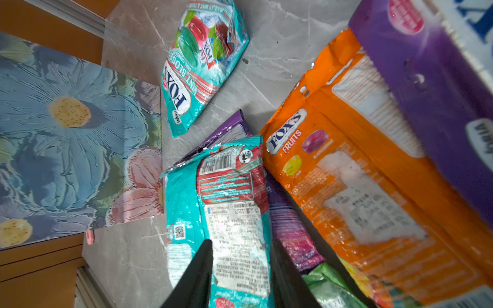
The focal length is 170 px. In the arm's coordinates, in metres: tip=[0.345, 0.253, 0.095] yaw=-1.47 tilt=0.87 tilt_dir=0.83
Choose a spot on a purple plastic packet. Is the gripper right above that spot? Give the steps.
Purple plastic packet: pixel (442, 94)
Going straight down, the gripper lands at: (264, 233)
Offset right in the picture ~ 0.091 m
Offset up in the picture ~ 0.072 m
Picture right, in the arm's axes = (cos(yaw), sin(yaw)) = (cos(-1.47), sin(-1.47)) = (0.101, -0.995)
Picture up, in the arm's axes = (-sin(yaw), cos(yaw)) = (0.995, 0.101)
Move = offset right * picture right + offset up * picture up = 0.091 * (0.101, -0.995) + 0.072 * (0.995, 0.101) = (0.081, -0.083) m
New position = tip + move = (0.345, 0.253) + (0.081, -0.083) = (0.426, 0.170) m
Distance to move = sqrt(0.081**2 + (-0.083)**2) = 0.116 m
Lined up (within 0.02 m)? 0.116 >= 0.02, so no
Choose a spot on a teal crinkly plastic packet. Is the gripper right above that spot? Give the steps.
Teal crinkly plastic packet: pixel (216, 191)
Going straight down, the gripper lands at: (264, 233)
Offset right in the picture ~ -0.039 m
Offset up in the picture ~ 0.025 m
Picture right, in the arm's axes = (cos(yaw), sin(yaw)) = (cos(-1.47), sin(-1.47)) = (0.101, -0.995)
Picture up, in the arm's axes = (-sin(yaw), cos(yaw)) = (0.995, 0.101)
Move = offset right * picture right + offset up * picture up = -0.039 * (0.101, -0.995) + 0.025 * (0.995, 0.101) = (0.021, 0.041) m
New position = tip + move = (0.345, 0.253) + (0.021, 0.041) = (0.366, 0.294) m
Distance to move = sqrt(0.021**2 + 0.041**2) = 0.046 m
Lined up (within 0.02 m)? 0.046 >= 0.02, so no
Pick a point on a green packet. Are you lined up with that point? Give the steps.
Green packet: pixel (327, 286)
Going straight down, the gripper lands at: (264, 233)
Offset right in the picture ~ 0.031 m
Offset up in the picture ~ -0.032 m
Picture right, in the arm's axes = (cos(yaw), sin(yaw)) = (cos(-1.47), sin(-1.47)) = (0.101, -0.995)
Picture up, in the arm's axes = (-sin(yaw), cos(yaw)) = (0.995, 0.101)
Move = offset right * picture right + offset up * picture up = 0.031 * (0.101, -0.995) + (-0.032) * (0.995, 0.101) = (-0.029, -0.034) m
New position = tip + move = (0.345, 0.253) + (-0.029, -0.034) = (0.316, 0.219) m
Distance to move = sqrt((-0.029)**2 + (-0.034)**2) = 0.045 m
Lined up (within 0.02 m)? 0.045 >= 0.02, so no
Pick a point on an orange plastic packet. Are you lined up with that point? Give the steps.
Orange plastic packet: pixel (404, 233)
Going straight down, the gripper lands at: (264, 233)
Offset right in the picture ~ 0.072 m
Offset up in the picture ~ 0.009 m
Picture right, in the arm's axes = (cos(yaw), sin(yaw)) = (cos(-1.47), sin(-1.47)) = (0.101, -0.995)
Picture up, in the arm's axes = (-sin(yaw), cos(yaw)) = (0.995, 0.101)
Move = offset right * picture right + offset up * picture up = 0.072 * (0.101, -0.995) + 0.009 * (0.995, 0.101) = (0.016, -0.071) m
New position = tip + move = (0.345, 0.253) + (0.016, -0.071) = (0.361, 0.182) m
Distance to move = sqrt(0.016**2 + (-0.071)**2) = 0.073 m
Lined up (within 0.02 m)? 0.073 >= 0.02, so no
